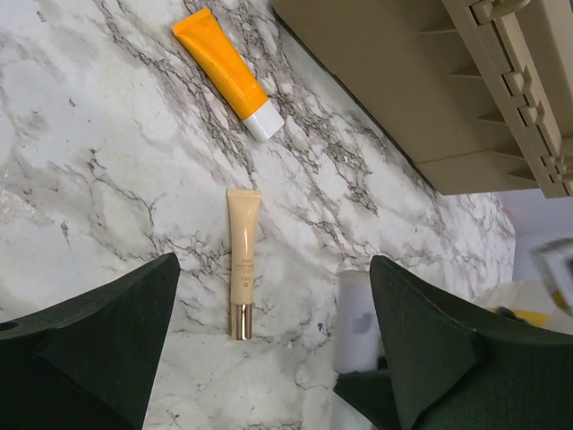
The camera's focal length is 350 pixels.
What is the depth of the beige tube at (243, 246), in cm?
29.6
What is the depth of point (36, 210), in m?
0.210
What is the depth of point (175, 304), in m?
0.266
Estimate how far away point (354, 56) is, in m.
0.371
